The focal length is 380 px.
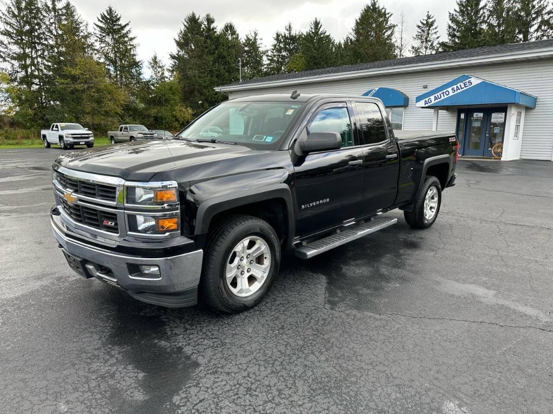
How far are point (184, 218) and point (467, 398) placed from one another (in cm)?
224

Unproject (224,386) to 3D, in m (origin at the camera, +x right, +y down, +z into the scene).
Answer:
(-0.34, 1.18, 2.50)

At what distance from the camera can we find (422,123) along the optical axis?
70.7 feet

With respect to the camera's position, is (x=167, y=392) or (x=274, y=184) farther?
(x=274, y=184)

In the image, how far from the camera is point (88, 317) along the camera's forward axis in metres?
3.35

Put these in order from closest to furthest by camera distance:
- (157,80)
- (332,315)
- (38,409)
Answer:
(38,409) → (332,315) → (157,80)

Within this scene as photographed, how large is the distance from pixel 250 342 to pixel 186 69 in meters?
58.3

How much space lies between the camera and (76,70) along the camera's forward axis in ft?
125

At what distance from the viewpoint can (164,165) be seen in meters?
2.92

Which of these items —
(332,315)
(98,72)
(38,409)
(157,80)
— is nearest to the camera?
(38,409)

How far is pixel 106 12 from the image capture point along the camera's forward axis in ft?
189

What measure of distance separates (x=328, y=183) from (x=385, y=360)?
1.88 meters

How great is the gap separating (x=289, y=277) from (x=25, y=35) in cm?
5866

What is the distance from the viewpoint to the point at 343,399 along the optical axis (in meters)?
2.38

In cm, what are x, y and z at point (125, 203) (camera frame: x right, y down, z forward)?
(-110, -3, 279)

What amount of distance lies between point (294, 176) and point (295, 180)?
4cm

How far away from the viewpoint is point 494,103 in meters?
16.5

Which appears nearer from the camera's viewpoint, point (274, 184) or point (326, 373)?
point (326, 373)

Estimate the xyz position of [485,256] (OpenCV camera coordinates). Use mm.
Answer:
(2728, 646, 4996)

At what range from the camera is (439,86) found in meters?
20.2

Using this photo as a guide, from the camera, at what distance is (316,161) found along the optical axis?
3898 mm

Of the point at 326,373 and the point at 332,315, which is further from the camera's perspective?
the point at 332,315

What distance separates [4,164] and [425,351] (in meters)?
19.2
